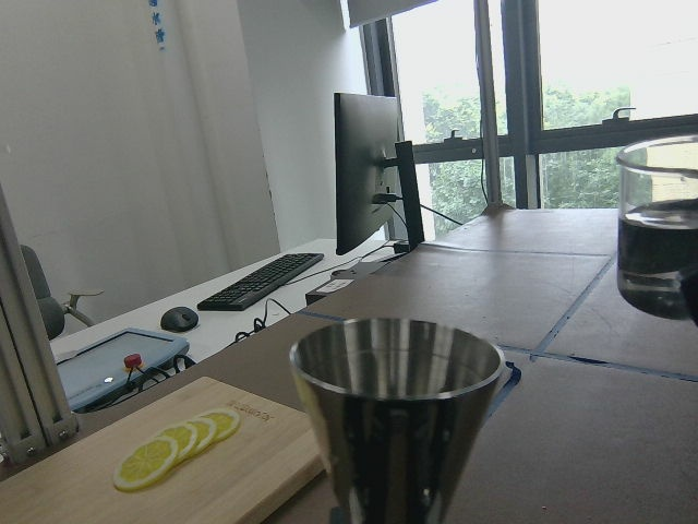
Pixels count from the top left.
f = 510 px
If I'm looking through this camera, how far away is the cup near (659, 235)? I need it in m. 0.17
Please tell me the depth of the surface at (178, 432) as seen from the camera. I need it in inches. 19
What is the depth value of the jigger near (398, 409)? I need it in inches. 4
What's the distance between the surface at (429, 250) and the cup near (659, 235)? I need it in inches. 37
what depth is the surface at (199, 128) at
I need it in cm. 249
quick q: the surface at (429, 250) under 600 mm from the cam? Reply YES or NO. NO
